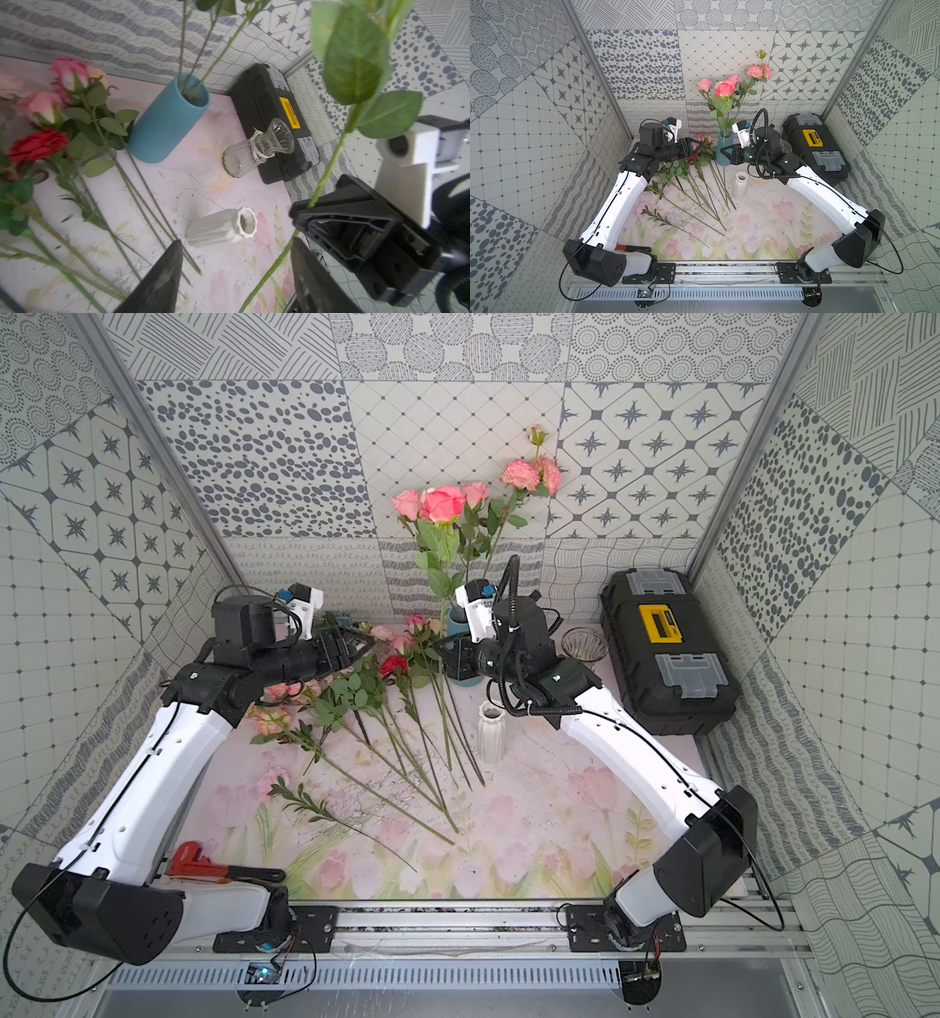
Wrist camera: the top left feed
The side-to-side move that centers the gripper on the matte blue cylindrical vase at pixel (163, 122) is 0.129 meters left.
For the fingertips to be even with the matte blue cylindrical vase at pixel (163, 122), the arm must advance 0.243 meters.
